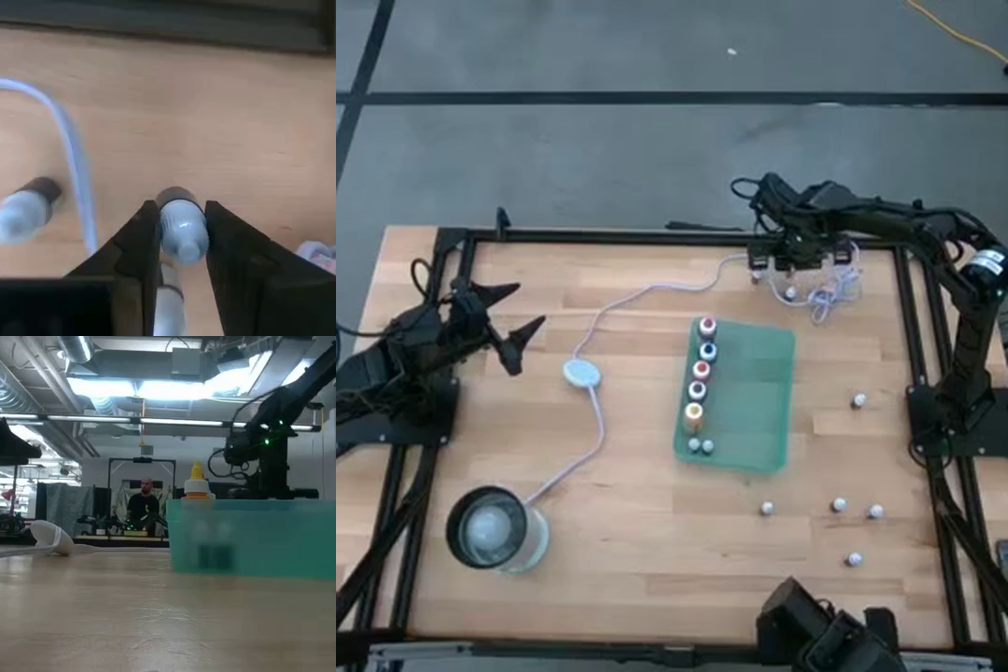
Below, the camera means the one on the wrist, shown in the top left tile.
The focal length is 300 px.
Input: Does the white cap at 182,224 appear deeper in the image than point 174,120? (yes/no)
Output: no
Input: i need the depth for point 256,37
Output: 13.1 cm
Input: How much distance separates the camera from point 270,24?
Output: 13.1 cm
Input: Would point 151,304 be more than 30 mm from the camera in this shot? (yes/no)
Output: yes
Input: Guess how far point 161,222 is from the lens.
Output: 9.5 cm
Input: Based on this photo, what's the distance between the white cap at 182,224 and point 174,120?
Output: 6.7 cm
